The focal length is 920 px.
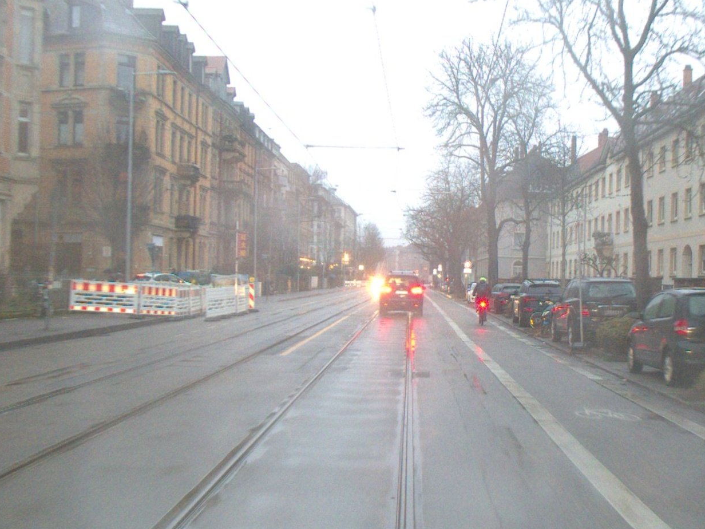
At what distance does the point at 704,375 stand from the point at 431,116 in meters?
38.3

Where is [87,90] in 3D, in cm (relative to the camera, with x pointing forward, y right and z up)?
(5967, -1661, 1041)

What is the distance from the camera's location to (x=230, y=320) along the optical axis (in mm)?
31721

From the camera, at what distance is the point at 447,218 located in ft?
246

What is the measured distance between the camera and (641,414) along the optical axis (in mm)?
11504

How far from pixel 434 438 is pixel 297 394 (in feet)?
11.1

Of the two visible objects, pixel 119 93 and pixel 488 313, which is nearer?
pixel 488 313

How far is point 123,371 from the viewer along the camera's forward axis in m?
30.8

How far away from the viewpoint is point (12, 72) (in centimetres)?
3992

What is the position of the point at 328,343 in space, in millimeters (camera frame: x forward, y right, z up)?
(21485, -539, -1749)

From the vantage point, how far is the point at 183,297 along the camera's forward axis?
112 feet

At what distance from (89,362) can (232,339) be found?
15.0ft

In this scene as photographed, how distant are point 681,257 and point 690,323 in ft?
126

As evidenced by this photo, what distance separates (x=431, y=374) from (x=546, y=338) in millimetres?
13805

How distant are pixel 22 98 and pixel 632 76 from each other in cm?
2889

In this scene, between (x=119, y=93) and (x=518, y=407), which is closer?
(x=518, y=407)

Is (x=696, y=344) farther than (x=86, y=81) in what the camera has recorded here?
No

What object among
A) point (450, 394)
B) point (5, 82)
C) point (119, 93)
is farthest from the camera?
point (119, 93)

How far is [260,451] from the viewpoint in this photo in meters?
8.27

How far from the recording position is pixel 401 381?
1423 cm

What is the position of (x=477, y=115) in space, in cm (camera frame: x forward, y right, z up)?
(4942, 673, 761)

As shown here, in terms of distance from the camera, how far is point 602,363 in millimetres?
19316

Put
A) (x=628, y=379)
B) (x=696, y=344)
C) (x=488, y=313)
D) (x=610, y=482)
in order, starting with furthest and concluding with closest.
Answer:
(x=488, y=313) > (x=628, y=379) > (x=696, y=344) > (x=610, y=482)
